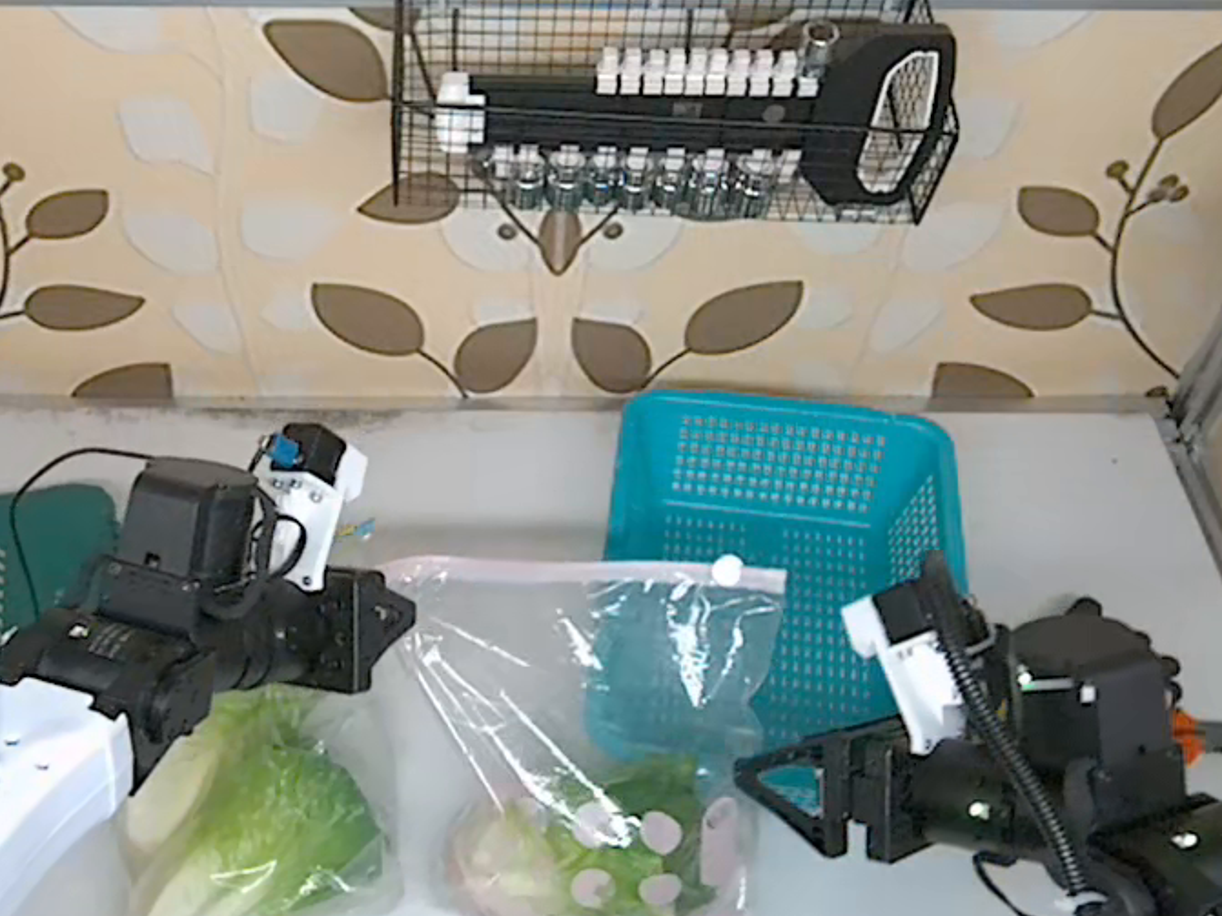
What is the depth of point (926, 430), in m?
1.077
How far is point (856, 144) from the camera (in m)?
0.873
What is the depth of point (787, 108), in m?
0.853
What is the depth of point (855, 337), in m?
1.197
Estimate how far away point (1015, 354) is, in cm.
121.8
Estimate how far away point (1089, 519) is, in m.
1.145
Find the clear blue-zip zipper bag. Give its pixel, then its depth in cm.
(303, 873), 85.0 cm
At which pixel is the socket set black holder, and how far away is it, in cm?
(862, 110), 84.9 cm
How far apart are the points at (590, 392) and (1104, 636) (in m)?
0.669
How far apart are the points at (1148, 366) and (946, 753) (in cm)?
69.6
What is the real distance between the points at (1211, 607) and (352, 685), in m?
0.752
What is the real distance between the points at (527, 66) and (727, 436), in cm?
33.5
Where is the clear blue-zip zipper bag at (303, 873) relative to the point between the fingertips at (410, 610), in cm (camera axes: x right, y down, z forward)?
-6.9, 16.8, 2.2
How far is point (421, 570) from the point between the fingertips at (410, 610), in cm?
2.6
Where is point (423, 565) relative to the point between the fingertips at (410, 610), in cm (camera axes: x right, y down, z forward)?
0.8, -2.8, -0.1
